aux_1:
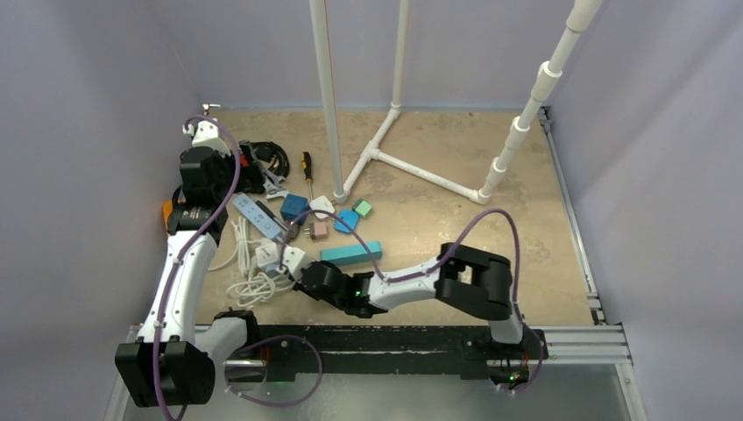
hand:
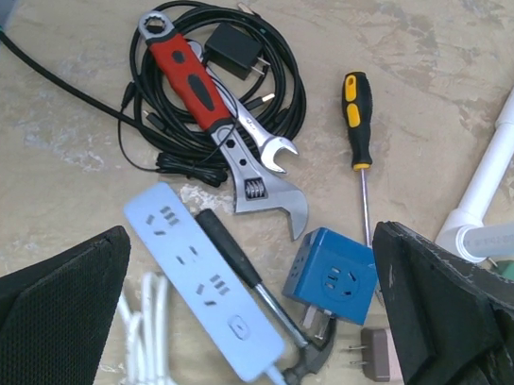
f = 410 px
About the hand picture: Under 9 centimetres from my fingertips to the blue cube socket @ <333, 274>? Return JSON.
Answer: {"estimate": false}
